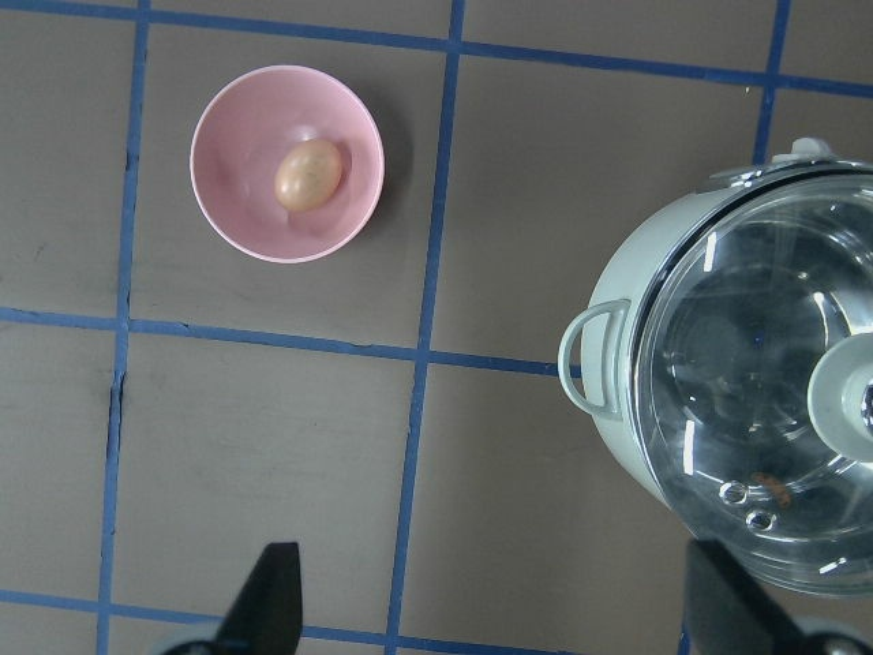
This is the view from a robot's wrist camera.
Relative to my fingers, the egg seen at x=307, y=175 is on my left.
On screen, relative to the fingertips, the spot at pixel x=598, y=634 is lower.
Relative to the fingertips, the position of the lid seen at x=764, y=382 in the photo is higher.
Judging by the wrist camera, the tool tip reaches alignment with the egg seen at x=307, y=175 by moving up.
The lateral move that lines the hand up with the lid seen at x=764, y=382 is 22 centimeters to the right.
